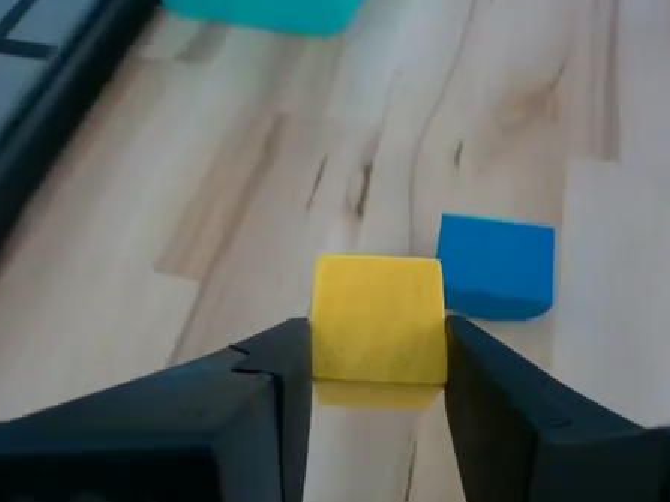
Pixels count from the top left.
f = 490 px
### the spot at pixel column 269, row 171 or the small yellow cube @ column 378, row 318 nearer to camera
The small yellow cube @ column 378, row 318.

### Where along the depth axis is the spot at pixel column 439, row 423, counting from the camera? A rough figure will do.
Approximately 16 cm.

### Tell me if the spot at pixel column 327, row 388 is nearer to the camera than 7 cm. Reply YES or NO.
NO.

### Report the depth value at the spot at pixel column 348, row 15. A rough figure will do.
Approximately 26 cm.

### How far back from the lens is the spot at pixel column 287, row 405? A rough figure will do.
Approximately 7 cm.

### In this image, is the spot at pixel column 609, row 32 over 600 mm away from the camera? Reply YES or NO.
NO.

